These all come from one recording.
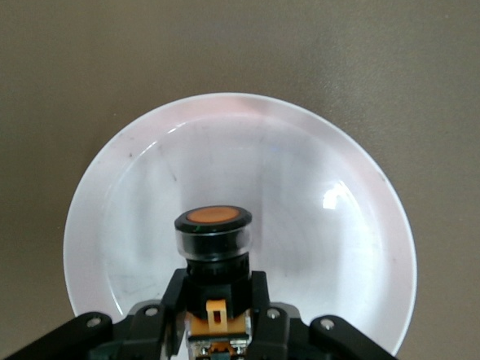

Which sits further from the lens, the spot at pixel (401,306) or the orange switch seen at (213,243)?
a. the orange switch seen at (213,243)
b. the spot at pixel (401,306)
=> b
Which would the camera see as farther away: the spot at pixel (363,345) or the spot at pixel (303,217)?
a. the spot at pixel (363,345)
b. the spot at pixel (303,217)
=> b
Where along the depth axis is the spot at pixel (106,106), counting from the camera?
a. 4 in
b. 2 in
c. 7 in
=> c
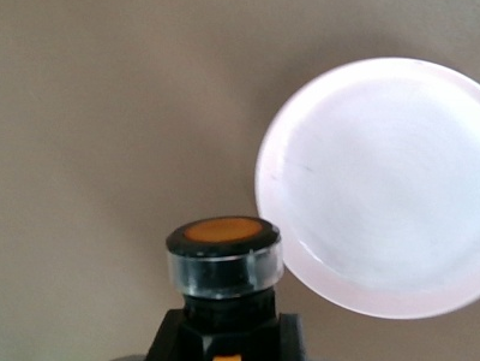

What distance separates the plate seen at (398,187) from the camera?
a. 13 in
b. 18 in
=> a
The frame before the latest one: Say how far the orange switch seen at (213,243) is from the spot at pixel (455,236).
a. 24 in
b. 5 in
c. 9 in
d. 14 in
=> b
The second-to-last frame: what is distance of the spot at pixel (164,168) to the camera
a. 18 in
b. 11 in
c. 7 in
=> c
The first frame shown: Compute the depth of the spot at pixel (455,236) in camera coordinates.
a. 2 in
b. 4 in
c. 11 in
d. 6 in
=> d
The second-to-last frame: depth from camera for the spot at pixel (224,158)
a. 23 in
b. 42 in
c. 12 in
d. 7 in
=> d
